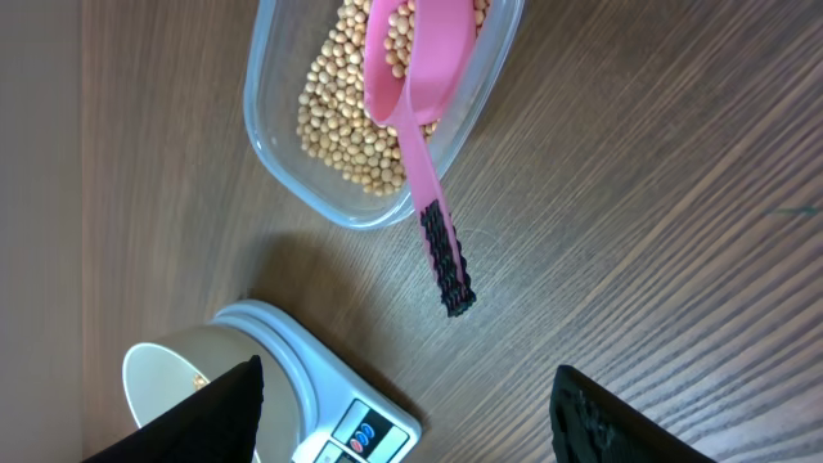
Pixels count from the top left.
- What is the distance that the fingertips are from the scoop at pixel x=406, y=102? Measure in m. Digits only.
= 0.115
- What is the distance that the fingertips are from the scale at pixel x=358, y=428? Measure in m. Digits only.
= 0.300
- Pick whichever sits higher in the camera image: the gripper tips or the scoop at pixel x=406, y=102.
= the scoop at pixel x=406, y=102
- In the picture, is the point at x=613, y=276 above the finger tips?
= yes
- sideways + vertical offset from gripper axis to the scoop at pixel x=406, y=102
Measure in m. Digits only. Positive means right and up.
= (-0.001, 0.048)
